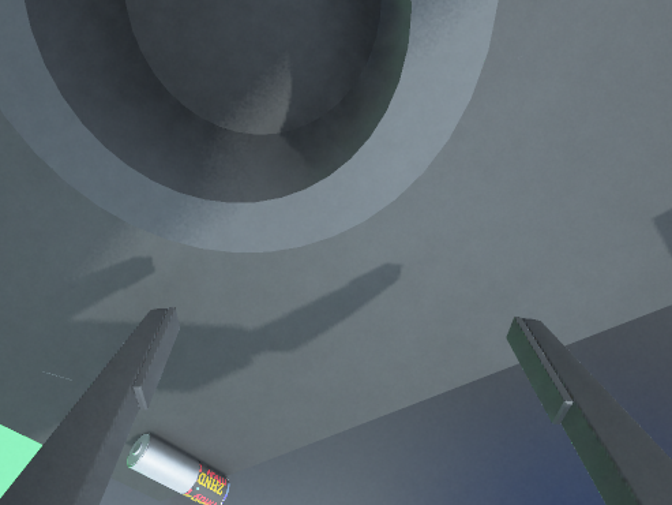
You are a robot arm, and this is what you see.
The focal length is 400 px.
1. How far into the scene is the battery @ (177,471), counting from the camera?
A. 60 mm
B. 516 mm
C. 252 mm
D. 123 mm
C
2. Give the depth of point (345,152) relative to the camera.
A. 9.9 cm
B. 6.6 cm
A
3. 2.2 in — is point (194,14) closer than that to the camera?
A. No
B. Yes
A
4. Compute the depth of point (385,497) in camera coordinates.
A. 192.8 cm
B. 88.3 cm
A
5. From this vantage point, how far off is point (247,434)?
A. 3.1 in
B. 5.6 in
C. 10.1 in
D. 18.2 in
C
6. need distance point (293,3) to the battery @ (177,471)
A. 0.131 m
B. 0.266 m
B
